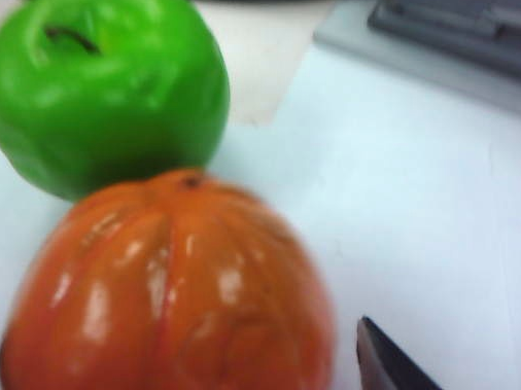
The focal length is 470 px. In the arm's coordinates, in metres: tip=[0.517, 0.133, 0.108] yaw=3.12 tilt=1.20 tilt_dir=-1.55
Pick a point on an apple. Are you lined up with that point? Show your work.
Apple: pixel (104, 81)
Spot straight below the gripper: (173, 323)
Offset right in the picture ≈ -0.024 m
Offset up in the picture ≈ 0.065 m
Picture right, in the arm's axes = (cos(yaw), sin(yaw)) = (cos(3.12), sin(3.12)) = (-1.000, 0.022)
Picture up, in the arm's axes = (-sin(yaw), cos(yaw)) = (-0.022, -1.000)
Move = offset right × picture right + offset up × picture up = -0.024 × (-1.000, 0.022) + 0.065 × (-0.022, -1.000) = (0.023, -0.066) m
New position = tip + move = (0.517, 0.133) + (0.023, -0.066) = (0.540, 0.067) m
Distance to move = √(0.023² + (-0.066)²) = 0.070 m
Lined up (within 0.02 m)? 0.070 ≥ 0.02, so no
